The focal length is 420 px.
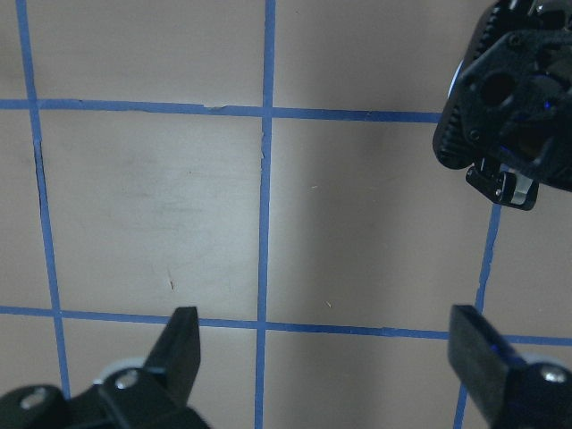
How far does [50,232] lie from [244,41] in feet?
0.96

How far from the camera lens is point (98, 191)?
444 mm

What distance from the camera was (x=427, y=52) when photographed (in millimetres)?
393

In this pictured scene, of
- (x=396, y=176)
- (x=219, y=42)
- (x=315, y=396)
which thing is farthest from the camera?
(x=315, y=396)

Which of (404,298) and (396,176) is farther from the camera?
(404,298)

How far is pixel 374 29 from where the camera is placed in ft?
1.28

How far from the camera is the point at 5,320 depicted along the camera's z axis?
0.49 m

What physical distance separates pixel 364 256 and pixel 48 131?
35.4 cm

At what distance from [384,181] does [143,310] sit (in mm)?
306

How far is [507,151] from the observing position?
21.8 cm

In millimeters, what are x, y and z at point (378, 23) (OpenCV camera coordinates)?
(79, -176, 389)

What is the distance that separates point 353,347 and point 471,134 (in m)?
0.33

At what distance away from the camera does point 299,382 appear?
49.4 cm

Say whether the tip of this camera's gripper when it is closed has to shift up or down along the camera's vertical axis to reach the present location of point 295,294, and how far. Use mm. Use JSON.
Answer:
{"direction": "down", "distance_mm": 52}

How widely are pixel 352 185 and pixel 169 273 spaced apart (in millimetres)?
223

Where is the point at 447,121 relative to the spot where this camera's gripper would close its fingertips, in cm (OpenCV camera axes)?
(7.0, -8.7, 6.3)

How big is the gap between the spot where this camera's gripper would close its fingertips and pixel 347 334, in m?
0.34

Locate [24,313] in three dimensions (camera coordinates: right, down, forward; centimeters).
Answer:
(-31.4, 11.7, 48.6)

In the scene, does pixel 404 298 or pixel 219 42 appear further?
pixel 404 298

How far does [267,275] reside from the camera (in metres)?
0.46

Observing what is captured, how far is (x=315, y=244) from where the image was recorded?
0.45 m

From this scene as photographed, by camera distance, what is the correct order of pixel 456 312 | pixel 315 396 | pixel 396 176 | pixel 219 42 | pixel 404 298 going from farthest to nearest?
pixel 315 396 > pixel 404 298 > pixel 396 176 > pixel 219 42 > pixel 456 312

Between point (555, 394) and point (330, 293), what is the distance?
0.38 m

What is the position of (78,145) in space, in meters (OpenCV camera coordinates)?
(-0.222, -0.070, 0.432)

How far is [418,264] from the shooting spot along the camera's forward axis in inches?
17.67

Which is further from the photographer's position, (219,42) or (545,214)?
(545,214)

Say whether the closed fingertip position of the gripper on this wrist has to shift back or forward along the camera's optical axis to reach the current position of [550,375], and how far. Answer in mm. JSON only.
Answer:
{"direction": "back", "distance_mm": 63}
